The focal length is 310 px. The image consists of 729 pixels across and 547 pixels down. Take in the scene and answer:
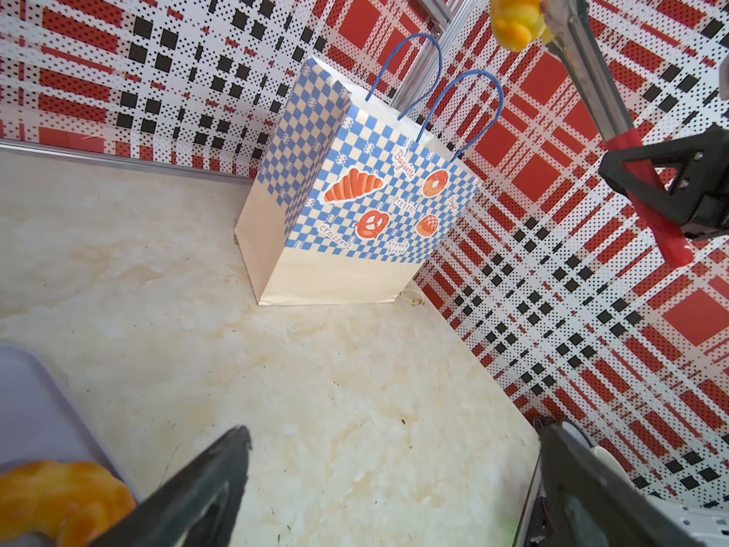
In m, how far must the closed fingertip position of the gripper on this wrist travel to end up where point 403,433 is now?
0.37

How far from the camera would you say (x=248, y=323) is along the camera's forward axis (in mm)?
414

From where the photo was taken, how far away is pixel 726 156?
0.19 meters

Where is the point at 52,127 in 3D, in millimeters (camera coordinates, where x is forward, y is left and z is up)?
(471, 429, 190)

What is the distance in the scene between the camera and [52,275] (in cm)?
33.7

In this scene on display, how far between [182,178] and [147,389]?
35.5cm

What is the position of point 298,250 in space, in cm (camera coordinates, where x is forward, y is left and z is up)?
(41.1, 8.4, 2.8)

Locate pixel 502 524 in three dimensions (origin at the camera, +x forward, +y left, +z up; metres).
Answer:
(0.403, -0.189, -0.318)

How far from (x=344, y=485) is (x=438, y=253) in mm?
536

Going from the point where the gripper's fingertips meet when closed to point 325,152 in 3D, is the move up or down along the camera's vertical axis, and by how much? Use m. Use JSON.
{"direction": "up", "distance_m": 0.174}

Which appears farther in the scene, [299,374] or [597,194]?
[597,194]

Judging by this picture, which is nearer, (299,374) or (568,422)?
(299,374)

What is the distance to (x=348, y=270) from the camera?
1.559 feet

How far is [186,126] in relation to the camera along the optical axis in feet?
1.85

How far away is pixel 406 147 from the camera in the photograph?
0.37 m

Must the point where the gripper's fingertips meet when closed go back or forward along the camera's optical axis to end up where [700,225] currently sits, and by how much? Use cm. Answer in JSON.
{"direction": "forward", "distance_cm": 10.9}

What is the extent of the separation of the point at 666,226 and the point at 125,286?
1.748 ft

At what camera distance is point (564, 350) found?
0.60m

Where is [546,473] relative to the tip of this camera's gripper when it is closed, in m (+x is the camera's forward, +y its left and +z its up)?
(-0.008, -0.045, -0.006)

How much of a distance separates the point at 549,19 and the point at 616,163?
154 mm

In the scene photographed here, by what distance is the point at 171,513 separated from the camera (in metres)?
0.07

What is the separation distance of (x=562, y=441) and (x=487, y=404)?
545mm

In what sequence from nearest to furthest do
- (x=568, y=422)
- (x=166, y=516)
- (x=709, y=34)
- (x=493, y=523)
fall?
(x=166, y=516) → (x=493, y=523) → (x=709, y=34) → (x=568, y=422)

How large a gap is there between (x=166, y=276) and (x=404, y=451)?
364 millimetres

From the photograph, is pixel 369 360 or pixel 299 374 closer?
pixel 299 374

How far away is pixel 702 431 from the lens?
1.576 ft

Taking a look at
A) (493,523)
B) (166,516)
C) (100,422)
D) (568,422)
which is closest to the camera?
(166,516)
